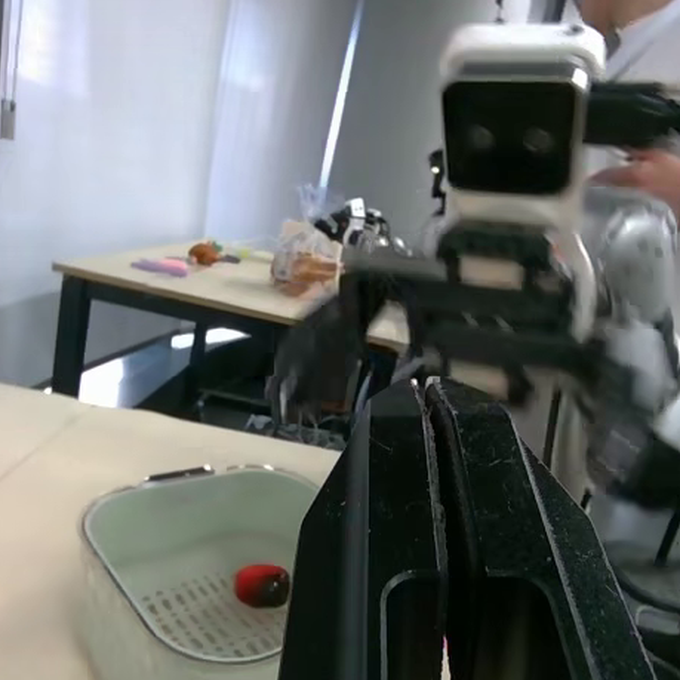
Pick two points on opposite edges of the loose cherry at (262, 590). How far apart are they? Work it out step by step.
Real size ≈ 2.6 cm
Edges: (262, 565), (262, 608)
Size in pixels = 608 − 565 = 43 px
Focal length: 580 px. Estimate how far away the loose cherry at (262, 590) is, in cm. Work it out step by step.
Distance from the camera = focal length × real size ÷ size in pixels = 580 × 2.6 ÷ 43 = 35.1 cm
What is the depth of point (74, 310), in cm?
115.6
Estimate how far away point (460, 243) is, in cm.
19.0
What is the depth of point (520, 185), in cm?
18.4
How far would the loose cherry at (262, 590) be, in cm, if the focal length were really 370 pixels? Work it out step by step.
Distance from the camera = focal length × real size ÷ size in pixels = 370 × 2.6 ÷ 43 = 22.4 cm
